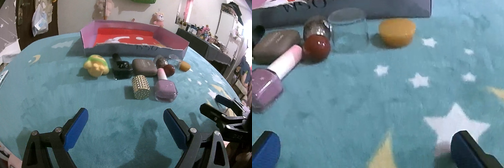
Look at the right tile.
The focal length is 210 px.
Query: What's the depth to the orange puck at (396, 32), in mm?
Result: 195 mm
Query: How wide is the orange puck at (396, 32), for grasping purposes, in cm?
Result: 3.5 cm
